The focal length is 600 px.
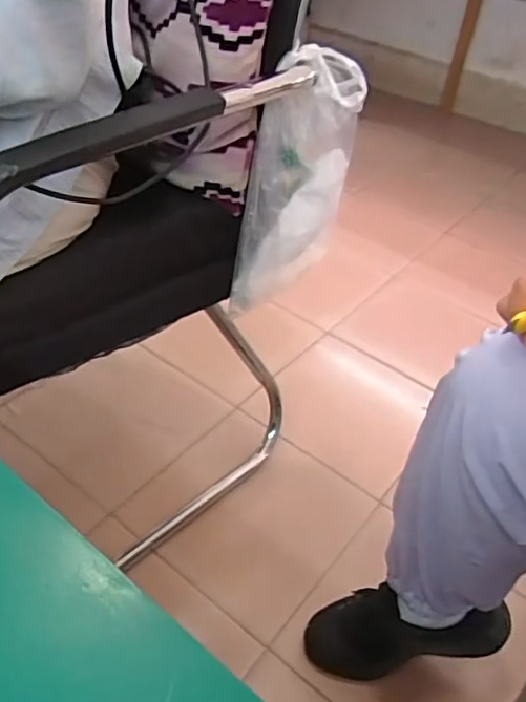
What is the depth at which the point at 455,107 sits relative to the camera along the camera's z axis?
6.962 feet

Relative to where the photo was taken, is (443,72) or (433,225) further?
(443,72)

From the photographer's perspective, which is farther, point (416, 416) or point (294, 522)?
point (416, 416)

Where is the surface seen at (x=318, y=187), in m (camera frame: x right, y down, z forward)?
(0.062, -0.183, 0.674)

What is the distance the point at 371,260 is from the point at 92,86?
1036 millimetres

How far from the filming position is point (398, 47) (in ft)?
6.757

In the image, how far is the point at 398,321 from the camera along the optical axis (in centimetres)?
130.4

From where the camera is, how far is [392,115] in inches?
80.36

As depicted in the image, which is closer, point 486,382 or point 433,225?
point 486,382

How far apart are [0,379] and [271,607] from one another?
1.650 ft

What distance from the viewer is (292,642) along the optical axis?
780mm

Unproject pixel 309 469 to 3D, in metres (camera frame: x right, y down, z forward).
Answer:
(0.077, 0.199, 0.998)

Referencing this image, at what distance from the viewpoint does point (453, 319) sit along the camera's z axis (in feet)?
4.253

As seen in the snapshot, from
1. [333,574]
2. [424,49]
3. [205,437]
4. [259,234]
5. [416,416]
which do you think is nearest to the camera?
[259,234]

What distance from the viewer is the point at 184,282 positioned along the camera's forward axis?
67.1 cm

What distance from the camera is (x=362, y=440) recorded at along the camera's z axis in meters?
1.107

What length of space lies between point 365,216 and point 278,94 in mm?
1022

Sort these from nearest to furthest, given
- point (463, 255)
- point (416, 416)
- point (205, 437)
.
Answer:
1. point (205, 437)
2. point (416, 416)
3. point (463, 255)

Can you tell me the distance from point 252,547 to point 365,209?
1.023 metres

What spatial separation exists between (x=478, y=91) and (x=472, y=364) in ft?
6.412

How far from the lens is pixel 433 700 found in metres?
0.866

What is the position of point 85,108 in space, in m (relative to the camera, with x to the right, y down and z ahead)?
(-0.153, -0.209, 0.516)

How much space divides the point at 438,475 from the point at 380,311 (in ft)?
2.906
